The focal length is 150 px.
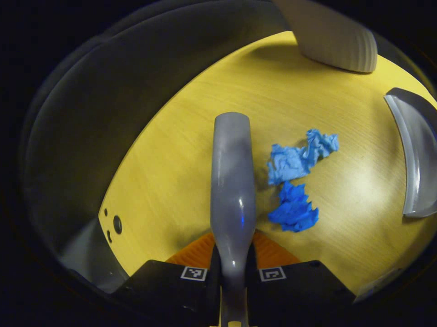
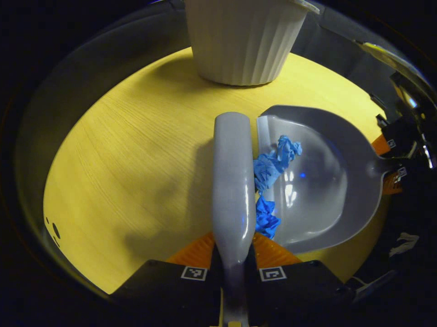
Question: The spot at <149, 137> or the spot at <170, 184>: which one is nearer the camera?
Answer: The spot at <170, 184>

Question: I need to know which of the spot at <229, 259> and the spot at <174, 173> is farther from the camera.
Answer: The spot at <174, 173>

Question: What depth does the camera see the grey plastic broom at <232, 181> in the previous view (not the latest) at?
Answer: 10.1 centimetres

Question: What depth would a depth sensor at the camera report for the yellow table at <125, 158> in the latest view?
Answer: 19.9 centimetres

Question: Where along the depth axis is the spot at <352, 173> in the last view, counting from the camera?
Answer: 15.2 centimetres

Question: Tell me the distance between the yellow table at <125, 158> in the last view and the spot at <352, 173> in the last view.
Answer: 35.6 centimetres

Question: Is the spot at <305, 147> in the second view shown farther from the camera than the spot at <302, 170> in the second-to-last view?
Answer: Yes

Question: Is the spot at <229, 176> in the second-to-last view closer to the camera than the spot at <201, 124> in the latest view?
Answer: Yes

